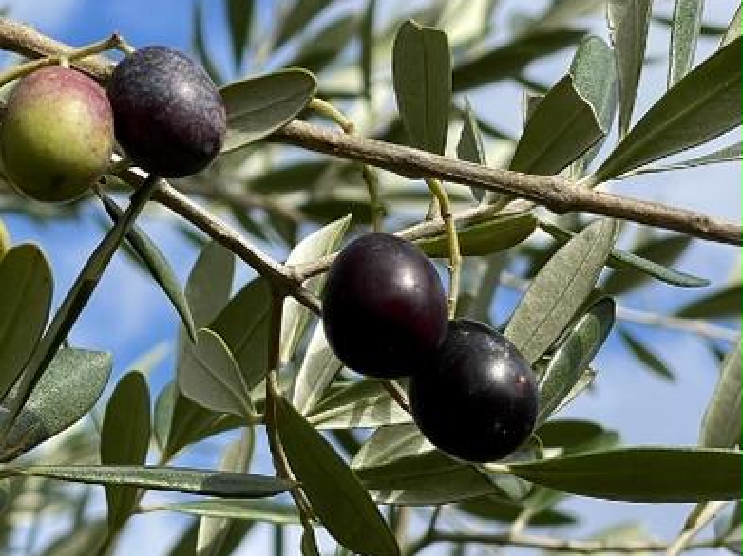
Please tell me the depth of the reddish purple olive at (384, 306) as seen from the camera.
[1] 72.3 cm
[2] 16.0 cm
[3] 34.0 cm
3
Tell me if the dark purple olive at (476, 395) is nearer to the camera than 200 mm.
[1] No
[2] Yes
1
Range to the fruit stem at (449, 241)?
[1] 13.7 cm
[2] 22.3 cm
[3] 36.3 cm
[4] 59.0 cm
3
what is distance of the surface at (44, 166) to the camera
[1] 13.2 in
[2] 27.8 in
1
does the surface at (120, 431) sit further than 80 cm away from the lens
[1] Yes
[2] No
2
